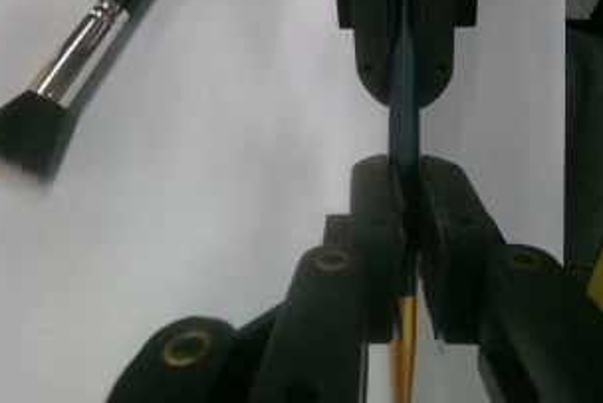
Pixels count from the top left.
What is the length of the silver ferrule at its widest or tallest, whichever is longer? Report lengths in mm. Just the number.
44

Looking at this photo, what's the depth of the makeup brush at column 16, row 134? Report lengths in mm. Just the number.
145

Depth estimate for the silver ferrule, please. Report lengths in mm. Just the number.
157

